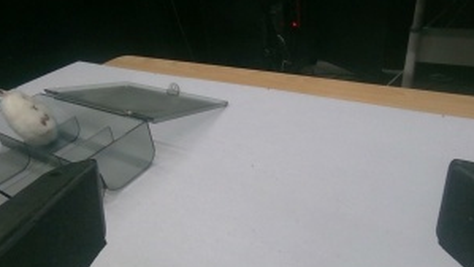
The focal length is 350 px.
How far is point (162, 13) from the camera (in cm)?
151.4
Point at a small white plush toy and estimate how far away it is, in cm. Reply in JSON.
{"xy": [27, 113], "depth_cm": 35.1}
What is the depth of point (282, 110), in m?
0.399
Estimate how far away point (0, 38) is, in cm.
89.0
